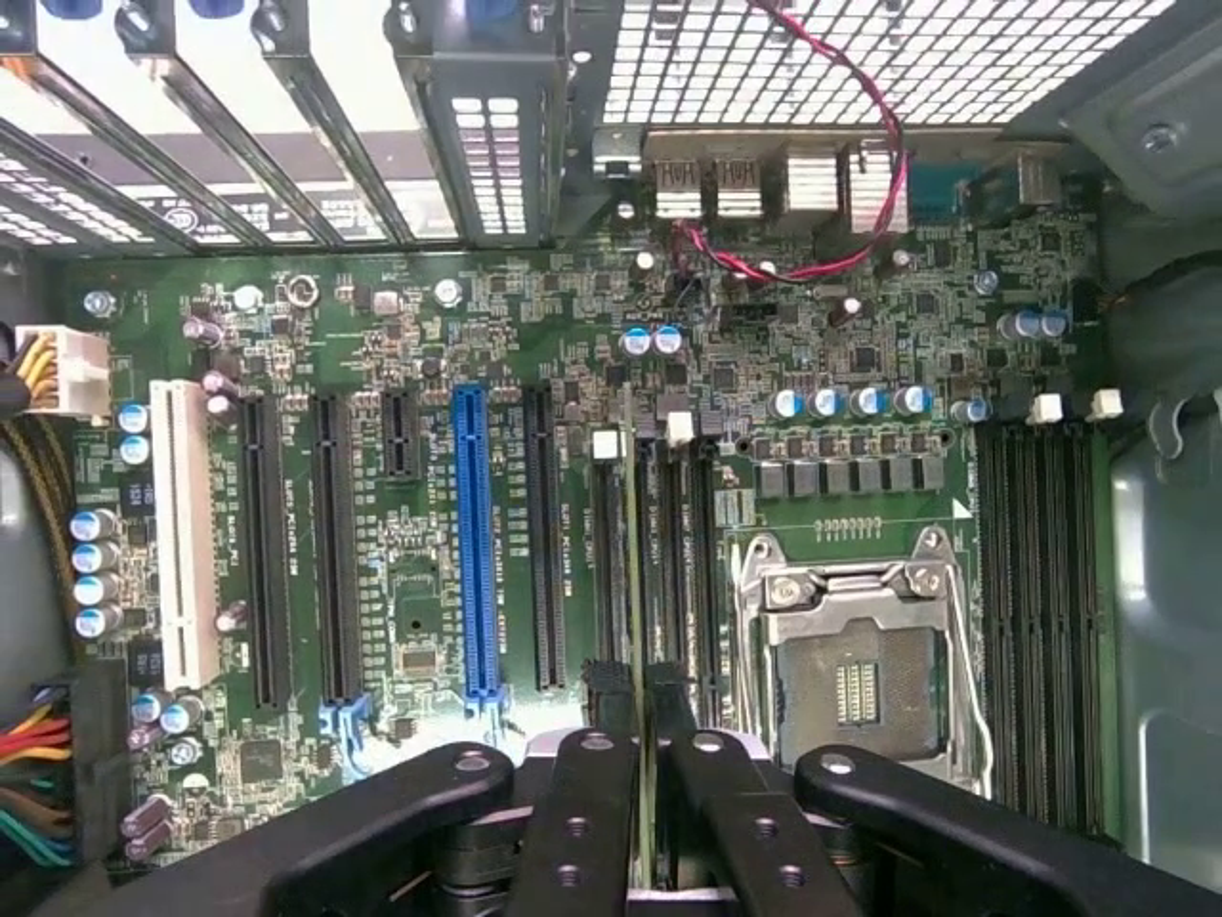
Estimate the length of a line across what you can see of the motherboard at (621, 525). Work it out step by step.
True span ~ 26.6 cm
Edges: (113, 563), (978, 499)
Apparent span = sqrt((978 - 113)**2 + (563 - 499)**2) = 867 px
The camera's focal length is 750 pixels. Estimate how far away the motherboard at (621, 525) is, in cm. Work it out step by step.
Distance = focal length * true span / apparent span = 750 * 26.6 / 867 = 23.0 cm
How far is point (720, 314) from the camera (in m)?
0.235
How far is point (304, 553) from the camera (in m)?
0.224
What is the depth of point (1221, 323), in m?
0.205
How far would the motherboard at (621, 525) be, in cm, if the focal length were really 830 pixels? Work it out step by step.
Distance = focal length * true span / apparent span = 830 * 26.6 / 867 = 25.5 cm
